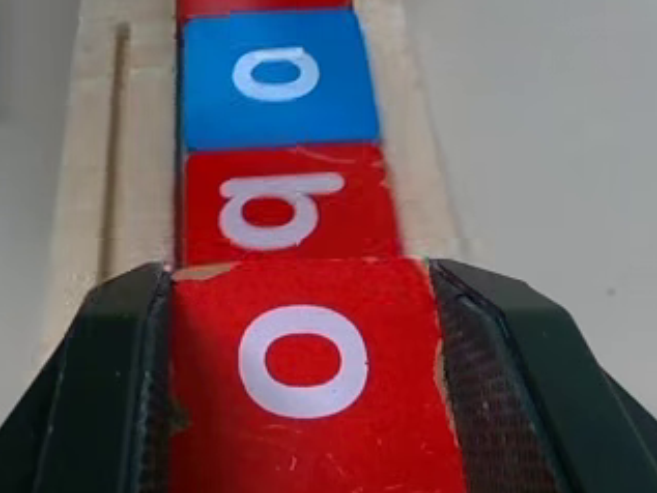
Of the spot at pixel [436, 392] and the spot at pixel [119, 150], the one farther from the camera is the spot at pixel [119, 150].
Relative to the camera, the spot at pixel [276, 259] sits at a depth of eleven centimetres.
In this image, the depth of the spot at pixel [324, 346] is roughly nine centimetres.
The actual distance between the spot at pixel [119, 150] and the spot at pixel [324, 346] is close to six centimetres.
